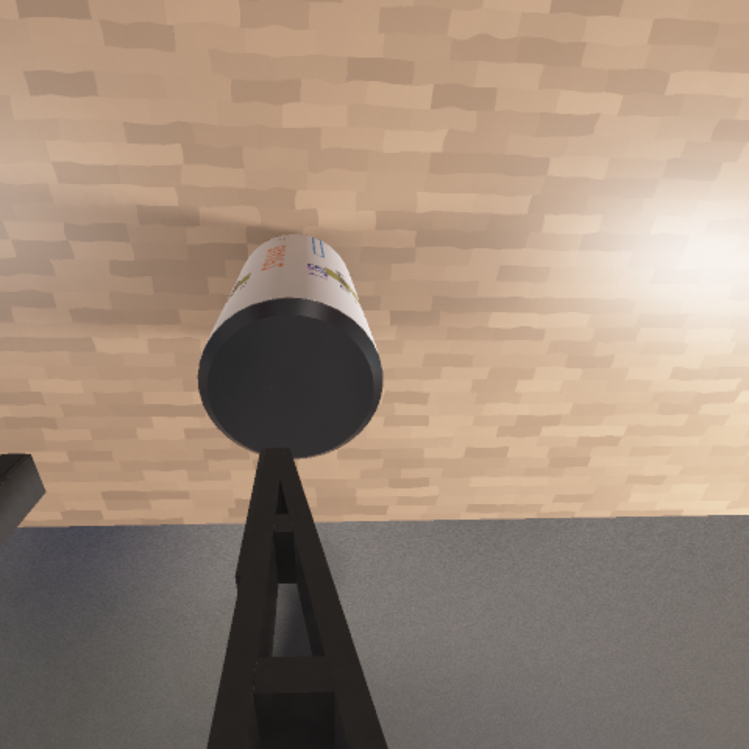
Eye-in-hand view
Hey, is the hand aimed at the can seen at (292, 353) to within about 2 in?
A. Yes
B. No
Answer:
A
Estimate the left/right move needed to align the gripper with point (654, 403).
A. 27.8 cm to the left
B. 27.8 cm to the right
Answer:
B
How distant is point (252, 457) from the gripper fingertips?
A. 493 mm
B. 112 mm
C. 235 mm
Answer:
C
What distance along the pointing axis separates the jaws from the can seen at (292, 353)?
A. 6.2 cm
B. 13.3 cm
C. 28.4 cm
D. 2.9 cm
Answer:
A
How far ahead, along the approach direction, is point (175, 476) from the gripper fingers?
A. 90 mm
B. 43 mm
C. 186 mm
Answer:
C
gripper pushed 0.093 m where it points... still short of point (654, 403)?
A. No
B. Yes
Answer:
B
